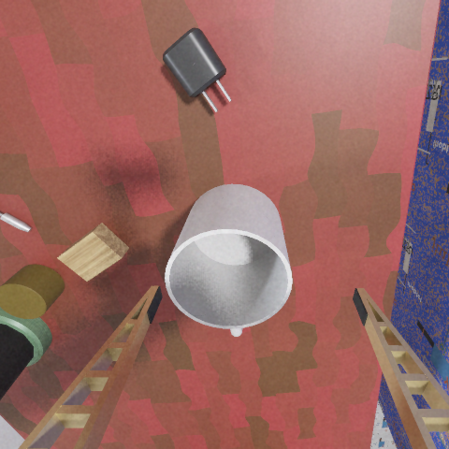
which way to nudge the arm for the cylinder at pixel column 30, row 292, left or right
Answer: Left.
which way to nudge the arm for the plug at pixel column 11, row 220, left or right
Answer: Left.
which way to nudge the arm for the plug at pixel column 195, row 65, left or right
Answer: Left.
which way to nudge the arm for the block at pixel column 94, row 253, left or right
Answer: Left.
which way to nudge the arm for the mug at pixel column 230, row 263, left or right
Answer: Left.
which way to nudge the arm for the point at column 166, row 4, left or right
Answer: Left.
